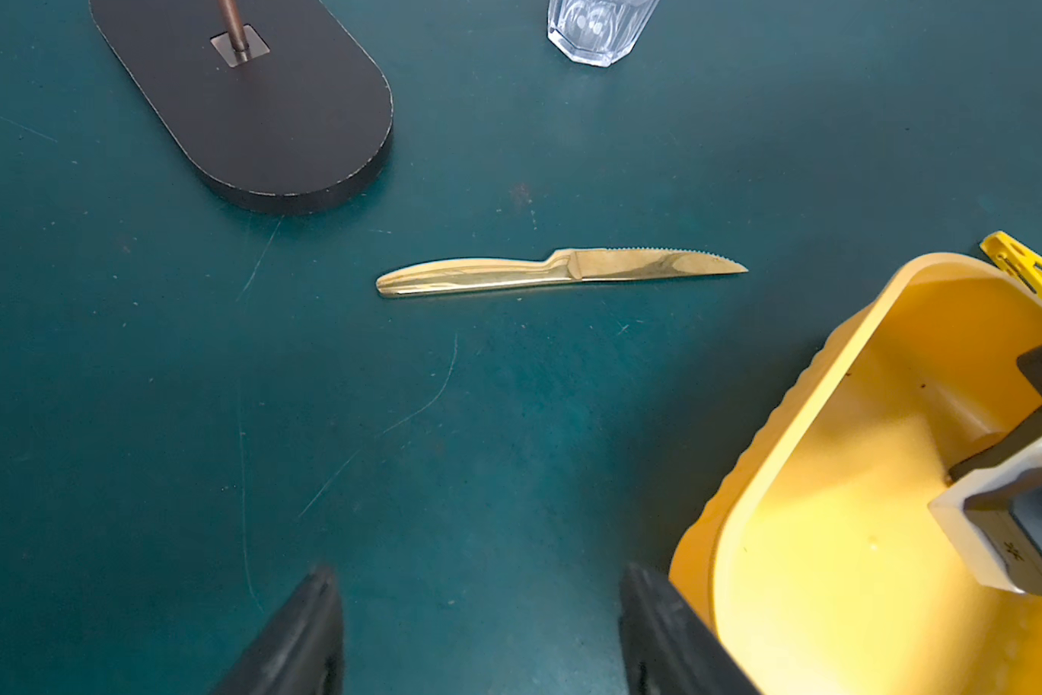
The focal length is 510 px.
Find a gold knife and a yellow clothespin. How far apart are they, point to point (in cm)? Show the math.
Gold knife: at (569, 266), depth ≈ 29.1 cm
Yellow clothespin: at (1001, 247), depth ≈ 33.7 cm
Offset in the image plane ≈ 29.3 cm
Depth offset = 33.7 − 29.1 = 4.6 cm
Distance = √(offset in the image plane² + depth offset²) = √(29.3² + 4.6²) = 29.7 cm
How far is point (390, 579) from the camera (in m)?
0.218
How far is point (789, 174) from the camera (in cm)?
34.8
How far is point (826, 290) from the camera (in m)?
0.314
